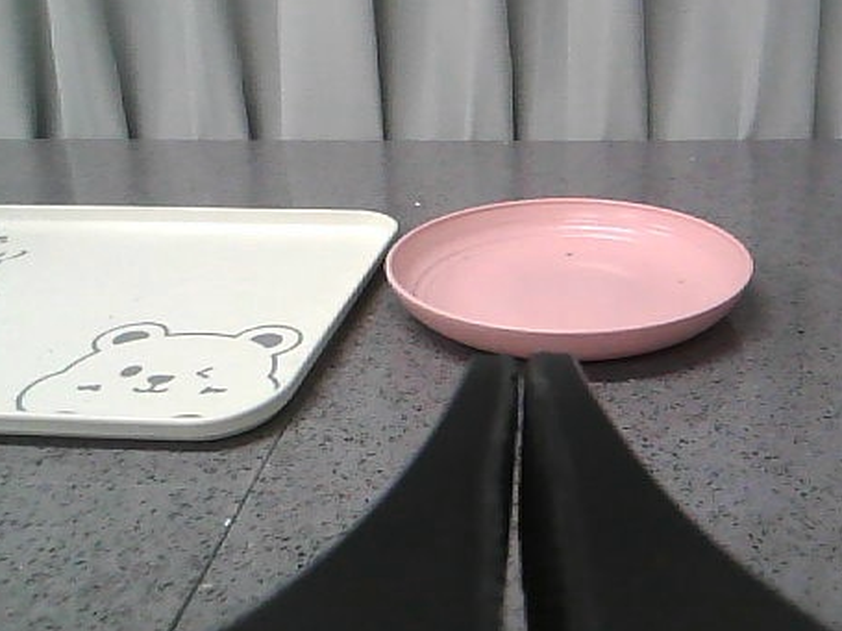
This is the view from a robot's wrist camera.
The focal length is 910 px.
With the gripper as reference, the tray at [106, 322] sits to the left.
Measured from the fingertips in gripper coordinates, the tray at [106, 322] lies 8.5 inches to the left, 6.5 inches down and 12.9 inches forward.
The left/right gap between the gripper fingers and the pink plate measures 1.6 inches to the right.
